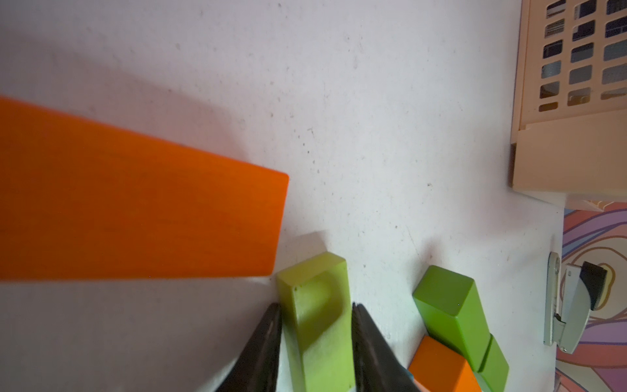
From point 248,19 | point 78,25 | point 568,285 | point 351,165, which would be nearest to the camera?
point 78,25

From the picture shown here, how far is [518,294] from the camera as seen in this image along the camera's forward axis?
0.974 feet

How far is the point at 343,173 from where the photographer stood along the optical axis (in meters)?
0.115

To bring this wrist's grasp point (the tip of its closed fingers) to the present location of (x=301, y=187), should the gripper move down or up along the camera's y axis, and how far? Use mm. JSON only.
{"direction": "up", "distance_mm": 53}

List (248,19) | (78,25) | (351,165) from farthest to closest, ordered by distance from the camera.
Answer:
(351,165) > (248,19) > (78,25)

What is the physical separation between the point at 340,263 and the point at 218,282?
51mm

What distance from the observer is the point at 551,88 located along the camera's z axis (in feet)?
0.767

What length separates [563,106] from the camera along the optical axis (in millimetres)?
222

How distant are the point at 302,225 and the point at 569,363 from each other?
76.4 centimetres

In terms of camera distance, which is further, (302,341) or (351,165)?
(351,165)

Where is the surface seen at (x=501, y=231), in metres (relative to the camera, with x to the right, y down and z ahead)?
(0.213, 0.042, 0.250)

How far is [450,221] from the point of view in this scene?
0.181 metres

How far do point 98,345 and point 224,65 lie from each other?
0.309 ft

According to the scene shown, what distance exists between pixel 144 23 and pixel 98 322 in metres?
0.087

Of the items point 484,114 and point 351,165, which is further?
point 484,114

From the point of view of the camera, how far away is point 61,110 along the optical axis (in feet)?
0.195

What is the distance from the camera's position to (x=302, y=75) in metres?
0.099

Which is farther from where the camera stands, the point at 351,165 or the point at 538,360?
the point at 538,360

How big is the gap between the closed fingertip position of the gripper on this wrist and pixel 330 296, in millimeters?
10

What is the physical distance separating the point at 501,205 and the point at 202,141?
304 mm

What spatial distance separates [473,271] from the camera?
21.1 centimetres

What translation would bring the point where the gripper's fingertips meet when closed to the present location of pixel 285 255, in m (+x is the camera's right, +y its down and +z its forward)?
(-0.013, -0.023, 0.005)

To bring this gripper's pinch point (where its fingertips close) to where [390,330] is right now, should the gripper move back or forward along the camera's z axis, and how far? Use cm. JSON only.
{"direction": "forward", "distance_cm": 5.1}

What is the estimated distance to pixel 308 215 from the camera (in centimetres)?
10.5

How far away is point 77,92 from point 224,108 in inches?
1.52

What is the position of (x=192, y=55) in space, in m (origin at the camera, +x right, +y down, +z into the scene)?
(-0.042, -0.044, 0.075)

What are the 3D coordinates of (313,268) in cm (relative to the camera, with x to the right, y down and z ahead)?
(0.0, 3.2, 9.8)
